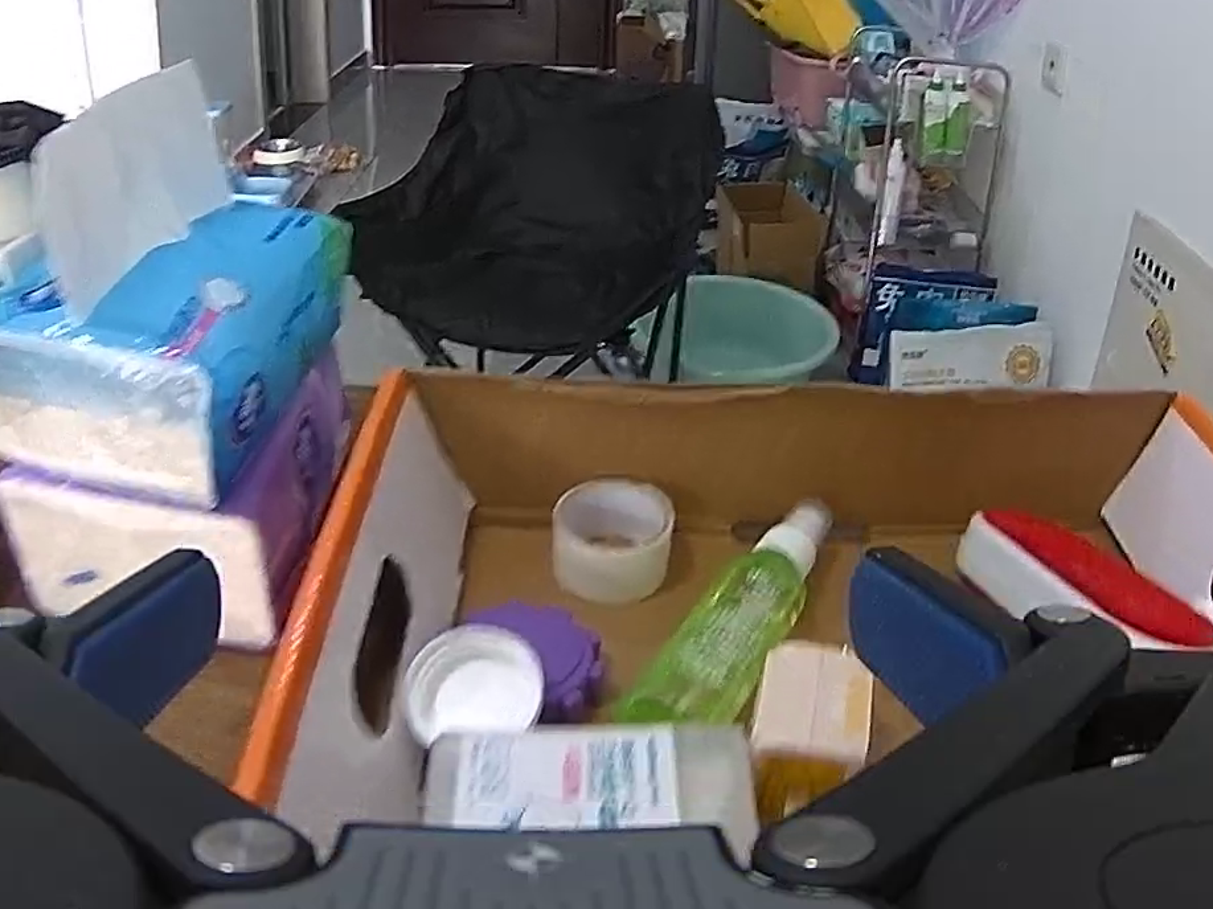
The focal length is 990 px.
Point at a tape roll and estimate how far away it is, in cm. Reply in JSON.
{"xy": [611, 536], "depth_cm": 37.3}
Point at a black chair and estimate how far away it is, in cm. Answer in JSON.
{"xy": [543, 212], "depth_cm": 161.0}
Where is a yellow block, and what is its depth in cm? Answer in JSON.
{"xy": [814, 701], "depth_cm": 25.5}
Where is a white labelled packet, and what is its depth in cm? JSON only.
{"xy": [582, 774], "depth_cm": 23.1}
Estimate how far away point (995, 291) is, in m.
1.81
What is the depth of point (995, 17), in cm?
183.0
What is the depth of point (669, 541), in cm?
38.3
